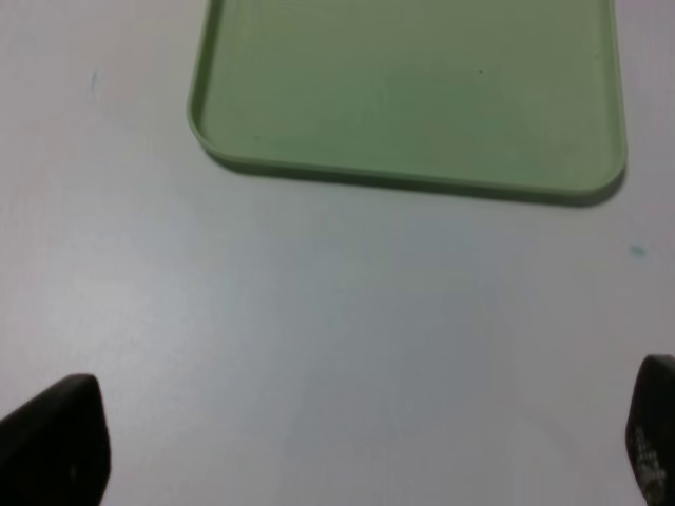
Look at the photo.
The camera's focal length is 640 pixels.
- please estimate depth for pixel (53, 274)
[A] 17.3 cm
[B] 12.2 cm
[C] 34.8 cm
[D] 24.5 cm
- C
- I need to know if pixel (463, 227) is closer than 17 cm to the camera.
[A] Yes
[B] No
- B
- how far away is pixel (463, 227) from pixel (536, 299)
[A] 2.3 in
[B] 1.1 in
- A
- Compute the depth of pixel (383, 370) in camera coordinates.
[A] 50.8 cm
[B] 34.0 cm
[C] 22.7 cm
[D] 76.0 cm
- B
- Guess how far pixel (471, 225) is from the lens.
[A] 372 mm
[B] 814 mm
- A
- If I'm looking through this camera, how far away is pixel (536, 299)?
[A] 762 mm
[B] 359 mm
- B
